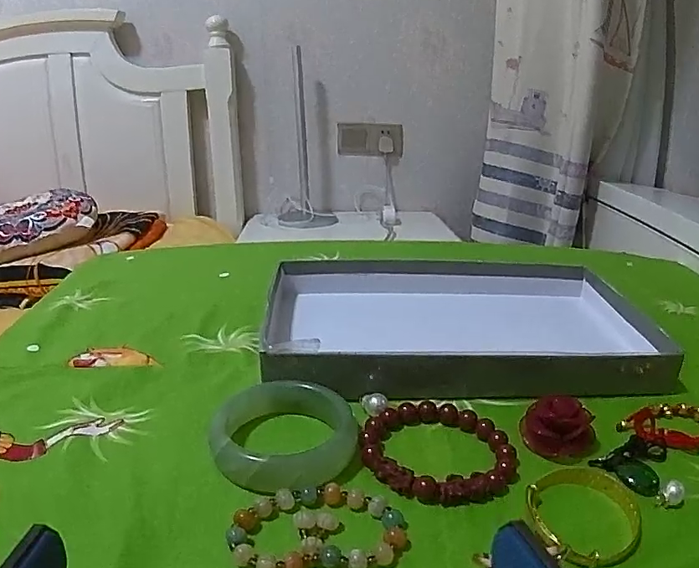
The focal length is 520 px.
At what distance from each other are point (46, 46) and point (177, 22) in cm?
37.5

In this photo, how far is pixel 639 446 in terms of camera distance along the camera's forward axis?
0.25 metres

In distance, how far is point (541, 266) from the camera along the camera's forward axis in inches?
18.23

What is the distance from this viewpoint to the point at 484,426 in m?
0.27

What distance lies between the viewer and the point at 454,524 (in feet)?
0.70

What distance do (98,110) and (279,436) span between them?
1.31 meters

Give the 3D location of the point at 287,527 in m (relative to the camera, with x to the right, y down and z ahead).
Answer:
(-0.026, 0.107, 0.210)

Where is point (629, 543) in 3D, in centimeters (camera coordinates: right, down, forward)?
(13.6, 11.0, 19.3)

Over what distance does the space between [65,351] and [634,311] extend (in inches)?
18.04

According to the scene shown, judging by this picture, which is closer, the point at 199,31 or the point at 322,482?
the point at 322,482

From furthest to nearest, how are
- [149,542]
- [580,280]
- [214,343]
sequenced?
[580,280] > [214,343] > [149,542]

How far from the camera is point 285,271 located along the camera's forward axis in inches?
17.70

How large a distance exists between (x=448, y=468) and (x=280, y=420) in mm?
100

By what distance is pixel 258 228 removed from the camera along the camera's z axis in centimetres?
129.3

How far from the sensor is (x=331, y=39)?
1.29 metres

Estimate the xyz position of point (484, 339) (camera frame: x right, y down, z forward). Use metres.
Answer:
(0.102, 0.039, 0.380)

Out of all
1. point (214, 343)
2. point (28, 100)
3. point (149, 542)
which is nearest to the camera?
point (149, 542)

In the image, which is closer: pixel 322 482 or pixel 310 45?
pixel 322 482

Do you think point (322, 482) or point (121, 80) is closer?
point (322, 482)

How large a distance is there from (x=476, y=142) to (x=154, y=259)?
108.9cm

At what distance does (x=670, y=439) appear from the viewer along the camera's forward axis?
0.26m

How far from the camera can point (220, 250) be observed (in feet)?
1.94

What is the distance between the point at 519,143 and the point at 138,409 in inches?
40.21
